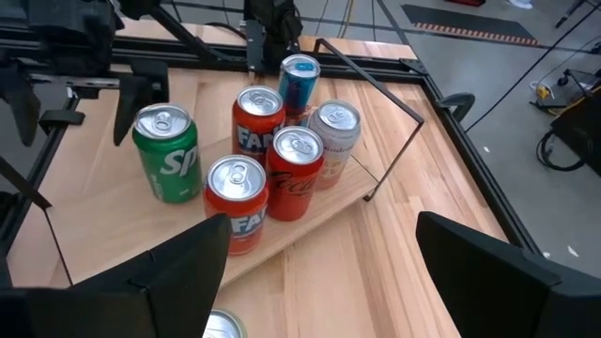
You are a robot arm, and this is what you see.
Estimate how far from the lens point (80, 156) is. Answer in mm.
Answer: Its depth is about 467 mm.
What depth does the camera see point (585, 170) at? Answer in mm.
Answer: About 2026 mm from the camera.
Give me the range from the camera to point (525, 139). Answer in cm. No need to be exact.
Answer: About 214 cm from the camera.
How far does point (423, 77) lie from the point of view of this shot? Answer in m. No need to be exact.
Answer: Depth: 0.75 m.
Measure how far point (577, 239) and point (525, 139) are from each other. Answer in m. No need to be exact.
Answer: It's about 0.79 m.
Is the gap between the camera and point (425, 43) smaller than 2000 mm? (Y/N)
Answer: N
